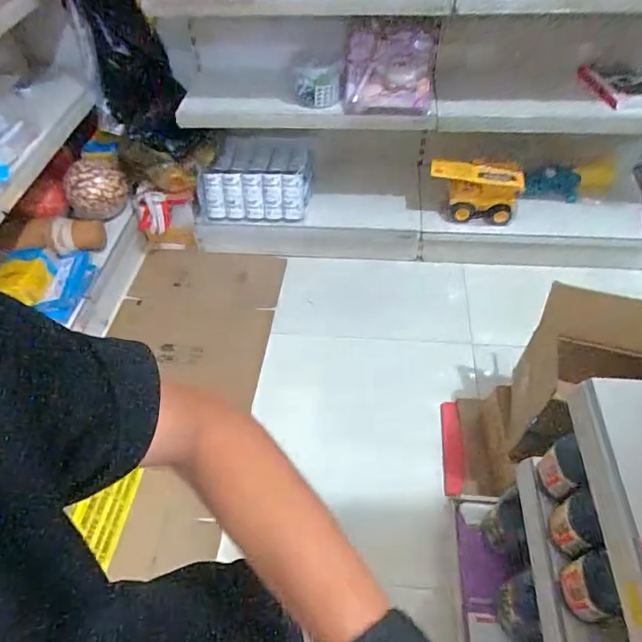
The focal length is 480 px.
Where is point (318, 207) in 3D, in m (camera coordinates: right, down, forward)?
(-0.008, -0.436, 1.839)

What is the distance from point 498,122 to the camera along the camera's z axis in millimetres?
1548

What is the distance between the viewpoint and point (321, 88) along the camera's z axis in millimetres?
1469

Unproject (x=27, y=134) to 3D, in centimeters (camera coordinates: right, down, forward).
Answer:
(-88.6, -56.5, 145.6)

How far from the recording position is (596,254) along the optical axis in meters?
1.759

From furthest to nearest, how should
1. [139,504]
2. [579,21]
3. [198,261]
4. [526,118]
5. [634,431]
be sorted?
[198,261] > [526,118] > [579,21] > [139,504] > [634,431]

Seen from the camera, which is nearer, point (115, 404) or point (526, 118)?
point (115, 404)

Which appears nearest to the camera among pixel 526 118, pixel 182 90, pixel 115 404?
pixel 115 404

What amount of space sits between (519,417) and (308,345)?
0.871 metres

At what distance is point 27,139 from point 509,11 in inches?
56.73

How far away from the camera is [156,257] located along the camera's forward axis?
6.371 feet

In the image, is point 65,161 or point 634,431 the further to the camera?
point 65,161

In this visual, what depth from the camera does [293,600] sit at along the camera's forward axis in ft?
0.948

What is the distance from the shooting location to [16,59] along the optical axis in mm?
1287

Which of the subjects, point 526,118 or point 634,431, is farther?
point 526,118

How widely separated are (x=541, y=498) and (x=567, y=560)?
0.427 ft

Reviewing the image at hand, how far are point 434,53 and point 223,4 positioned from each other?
0.619 meters

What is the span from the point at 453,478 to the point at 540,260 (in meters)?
0.932

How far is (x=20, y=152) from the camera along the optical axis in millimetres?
1443

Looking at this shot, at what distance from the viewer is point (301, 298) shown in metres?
1.924

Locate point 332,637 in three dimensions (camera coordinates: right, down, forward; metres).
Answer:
(0.006, 0.181, 0.274)

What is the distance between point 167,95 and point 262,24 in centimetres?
52.2

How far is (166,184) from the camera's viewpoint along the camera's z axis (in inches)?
70.29
